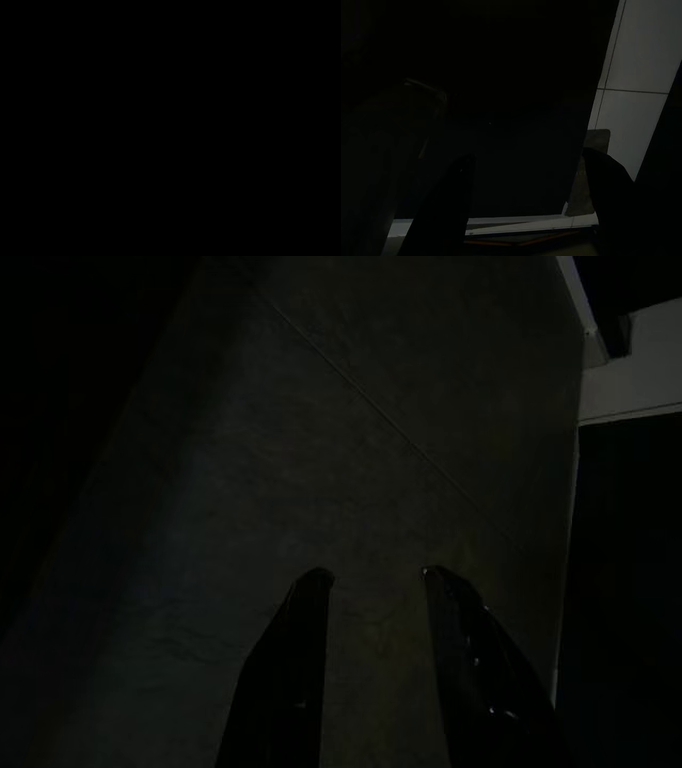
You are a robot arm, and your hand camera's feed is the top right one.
greater camera distance (the surface at <521, 238>, the surface at <652, 93>):
the surface at <521, 238>
the surface at <648, 94> depth (from camera):
76 cm
the surface at <507, 241> to the surface at <652, 93> dist:
92 cm
measured distance the surface at <530, 235> to the surface at <521, 238>:
4 cm
depth excess of the surface at <529, 242> over the surface at <652, 106>:
30 cm
spatial distance the surface at <652, 106> to the surface at <529, 242>:
84 cm
the surface at <507, 241> depth estimate:
107 cm
estimated depth of the surface at <530, 235>:
108 cm
